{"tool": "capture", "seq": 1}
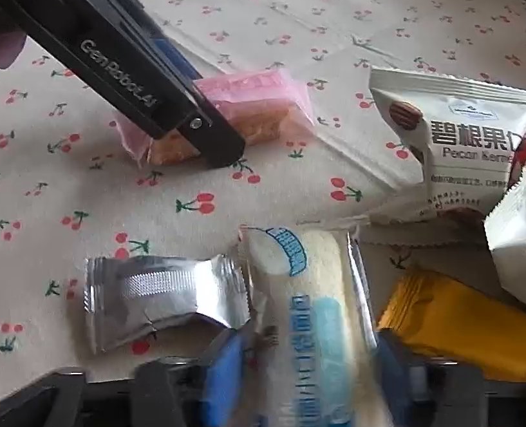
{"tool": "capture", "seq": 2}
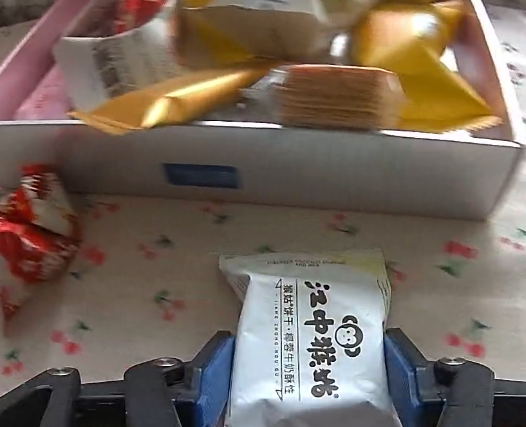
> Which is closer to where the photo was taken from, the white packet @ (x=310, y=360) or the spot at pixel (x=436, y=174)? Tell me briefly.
The white packet @ (x=310, y=360), by the look of it.
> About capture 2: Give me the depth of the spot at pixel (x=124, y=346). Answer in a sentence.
The depth is 173 mm.
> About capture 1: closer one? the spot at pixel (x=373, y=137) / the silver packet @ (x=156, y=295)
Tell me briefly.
The silver packet @ (x=156, y=295), by the look of it.
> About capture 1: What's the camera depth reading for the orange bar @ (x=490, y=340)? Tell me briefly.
155 mm, roughly.
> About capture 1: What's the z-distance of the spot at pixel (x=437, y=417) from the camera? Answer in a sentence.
The camera is 70 mm from the spot at pixel (x=437, y=417).
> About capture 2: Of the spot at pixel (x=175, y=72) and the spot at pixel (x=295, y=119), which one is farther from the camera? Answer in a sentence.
The spot at pixel (x=175, y=72) lies farther out.
